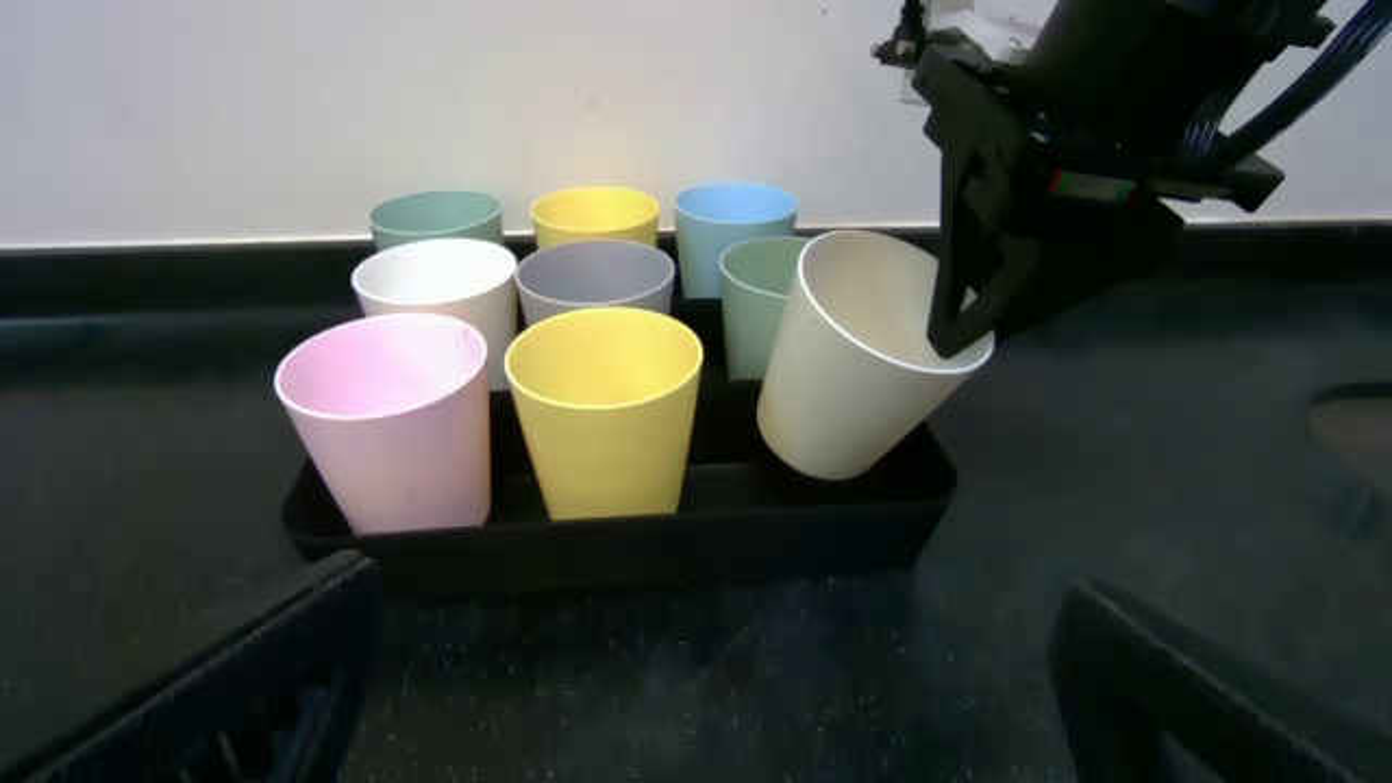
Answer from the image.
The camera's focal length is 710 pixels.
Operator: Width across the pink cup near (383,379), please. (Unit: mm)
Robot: About 66 millimetres.
